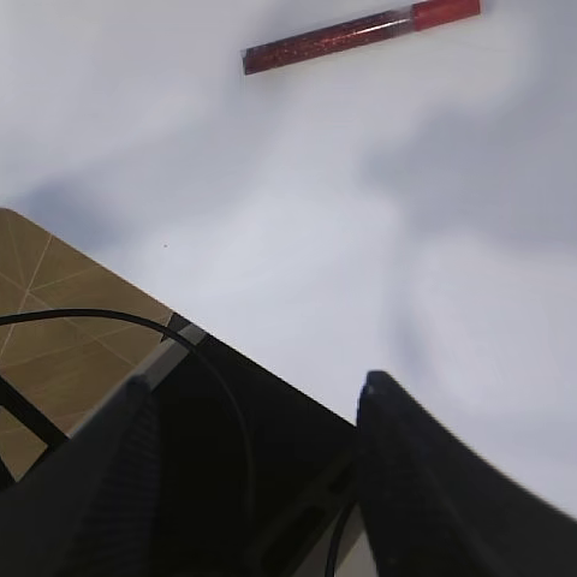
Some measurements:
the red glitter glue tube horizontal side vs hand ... Right.
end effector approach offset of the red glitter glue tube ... 242 millimeters.
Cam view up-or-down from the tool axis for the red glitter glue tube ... Up.
